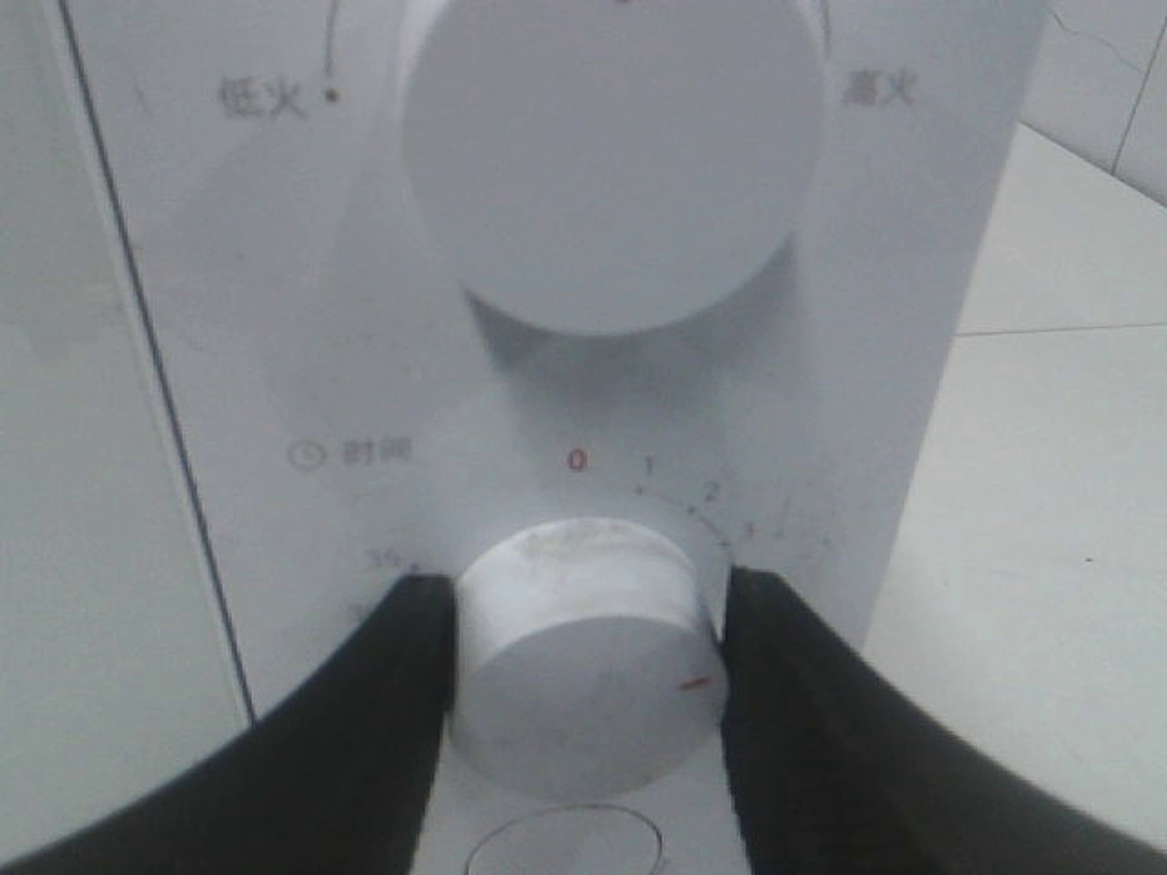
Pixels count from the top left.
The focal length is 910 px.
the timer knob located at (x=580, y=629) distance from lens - 10.9 centimetres
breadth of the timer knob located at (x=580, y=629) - 3.3 centimetres
